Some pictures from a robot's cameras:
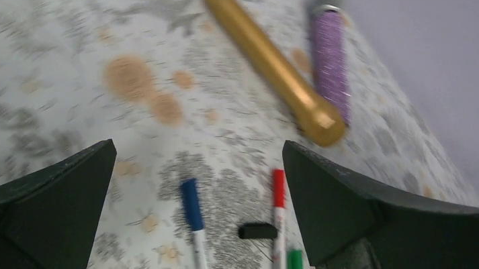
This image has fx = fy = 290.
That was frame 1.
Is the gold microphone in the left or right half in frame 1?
Right
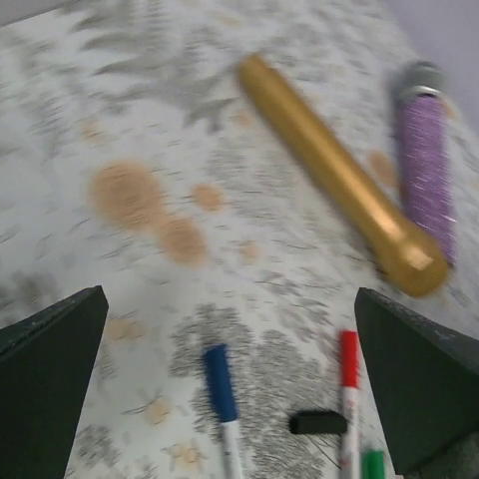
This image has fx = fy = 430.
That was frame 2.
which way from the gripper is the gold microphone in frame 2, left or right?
Right
